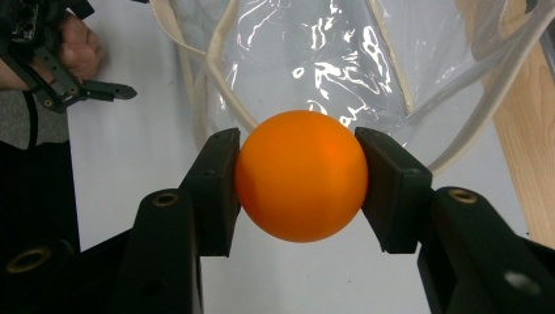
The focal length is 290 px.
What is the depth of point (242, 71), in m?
0.35
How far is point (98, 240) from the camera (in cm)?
32.4
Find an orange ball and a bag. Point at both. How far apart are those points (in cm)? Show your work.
Orange ball: pixel (301, 169), depth ≈ 8.4 cm
Bag: pixel (403, 67), depth ≈ 33.5 cm
Difference in the image plane ≈ 18.0 cm
Depth difference = 33.5 - 8.4 = 25.1 cm
Distance = √(difference in the image plane² + depth difference²) = √(18.0² + 25.1²) = 30.9 cm
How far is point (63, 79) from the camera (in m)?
0.25
